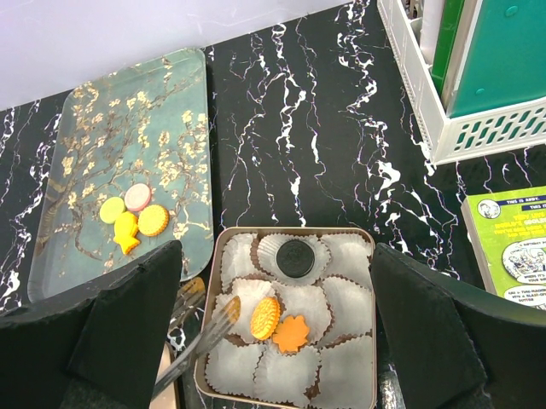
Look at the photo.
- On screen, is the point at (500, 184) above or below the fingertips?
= above
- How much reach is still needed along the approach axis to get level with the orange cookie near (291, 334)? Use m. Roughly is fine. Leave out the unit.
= 0.05
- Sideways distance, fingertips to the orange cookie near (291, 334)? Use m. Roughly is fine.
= right by 0.02
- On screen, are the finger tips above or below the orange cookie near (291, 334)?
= above
